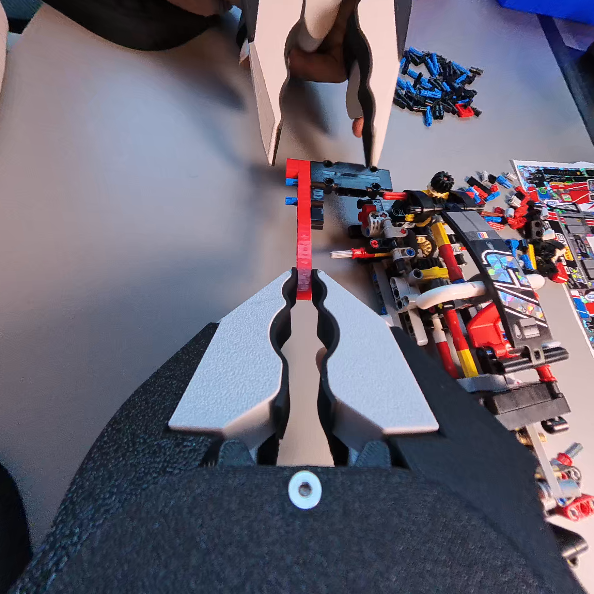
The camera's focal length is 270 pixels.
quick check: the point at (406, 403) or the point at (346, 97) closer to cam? point at (406, 403)
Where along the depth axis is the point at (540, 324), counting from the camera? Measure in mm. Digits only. 128
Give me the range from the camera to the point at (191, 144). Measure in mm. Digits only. 216
